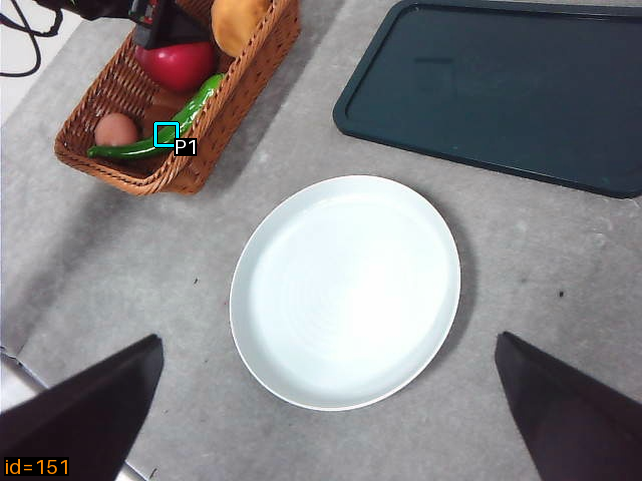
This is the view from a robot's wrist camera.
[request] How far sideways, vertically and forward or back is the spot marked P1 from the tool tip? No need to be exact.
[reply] 16 cm to the left, 1 cm up, 36 cm forward
